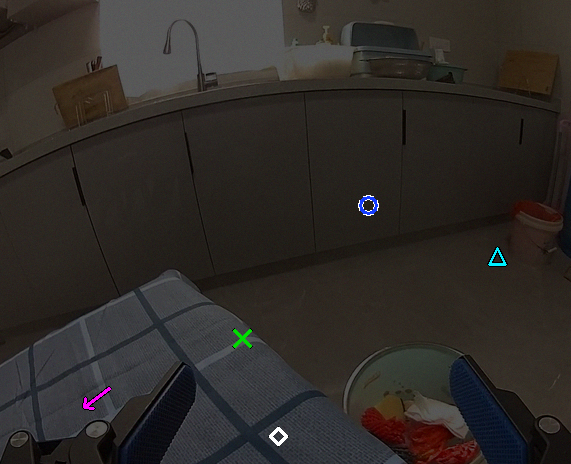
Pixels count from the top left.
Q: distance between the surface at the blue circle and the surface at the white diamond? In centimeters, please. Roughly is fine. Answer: A straight line from the surface at the blue circle to the surface at the white diamond would be 116 cm long.
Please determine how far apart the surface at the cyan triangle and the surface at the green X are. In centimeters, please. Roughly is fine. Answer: The straight-line distance between the surface at the cyan triangle and the surface at the green X is 141 cm.
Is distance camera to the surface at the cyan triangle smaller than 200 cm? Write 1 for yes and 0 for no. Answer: 1
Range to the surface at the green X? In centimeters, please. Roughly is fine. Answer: The estimated depth of the surface at the green X from the camera is 35 cm.
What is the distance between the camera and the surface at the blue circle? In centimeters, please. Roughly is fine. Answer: In this image, the depth of the surface at the blue circle is roughly 130 cm.
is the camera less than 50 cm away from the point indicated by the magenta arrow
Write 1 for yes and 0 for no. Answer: 1
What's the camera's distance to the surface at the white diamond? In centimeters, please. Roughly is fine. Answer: From where the picture was taken, the surface at the white diamond is about 23 cm away.
